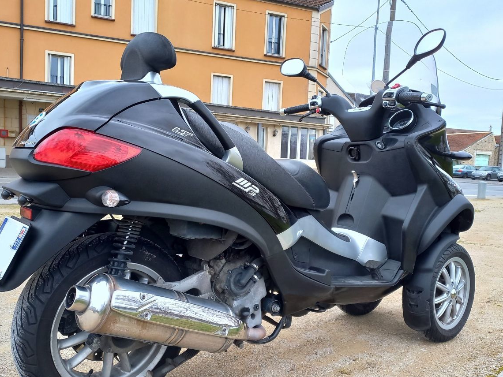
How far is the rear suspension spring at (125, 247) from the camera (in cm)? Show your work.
Opposite edges: (132, 218), (114, 276)
Physical size ≈ 16.0 cm
Size in the image = √((132 − 114)² + (276 − 218)²) = 61 px
Focal length ≈ 410 px
Depth = focal length × physical size ÷ size in the image = 410 × 16.0 ÷ 61 = 107.5 cm
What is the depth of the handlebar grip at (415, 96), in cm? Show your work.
Opposite edges: (397, 97), (433, 97)
Physical size ≈ 13.5 cm
Size in the image = 433 − 397 = 36 px
Depth = focal length × physical size ÷ size in the image = 410 × 13.5 ÷ 36 = 153.8 cm
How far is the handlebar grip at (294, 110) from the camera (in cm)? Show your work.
Opposite edges: (279, 113), (309, 107)
Physical size ≈ 15.1 cm
Size in the image = √((309 − 279)² + (113 − 107)²) = 31 px
Depth = focal length × physical size ÷ size in the image = 410 × 15.1 ÷ 31 = 199.7 cm
